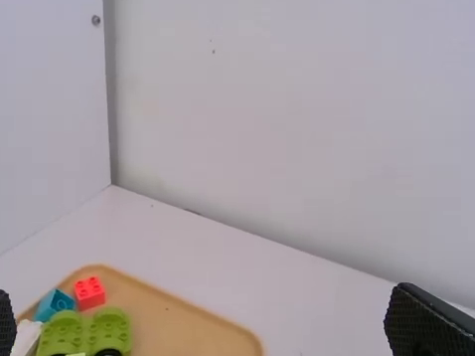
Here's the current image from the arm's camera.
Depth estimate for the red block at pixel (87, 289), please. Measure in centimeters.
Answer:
Approximately 48.0 cm.
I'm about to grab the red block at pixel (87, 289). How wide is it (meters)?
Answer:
About 0.033 m, judging by the image.
